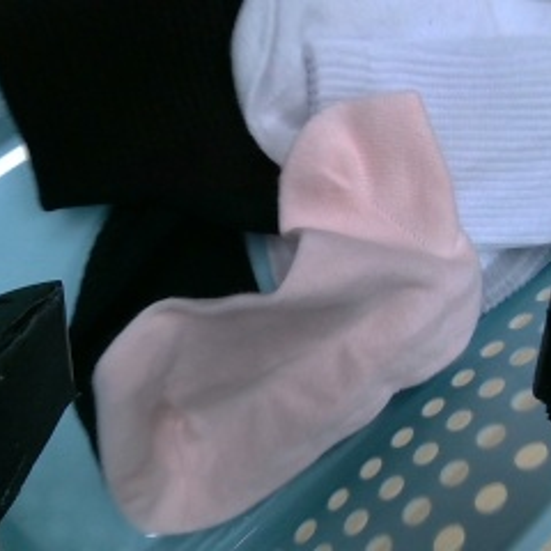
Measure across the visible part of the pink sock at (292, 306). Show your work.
True size ≈ 13.0 cm
Edges: (99, 448), (450, 190)
Size in the image = √((450 - 99)² + (448 - 190)²) = 436 px
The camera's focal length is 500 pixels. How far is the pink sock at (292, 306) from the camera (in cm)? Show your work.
Depth = focal length · true size / size in the image = 500 · 13.0 / 436 = 14.9 cm
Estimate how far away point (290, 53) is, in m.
0.154
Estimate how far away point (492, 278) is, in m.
0.187
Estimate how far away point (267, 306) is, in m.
0.136
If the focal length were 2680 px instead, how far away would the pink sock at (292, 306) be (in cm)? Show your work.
Depth = focal length · true size / size in the image = 2680 · 13.0 / 436 = 79.9 cm
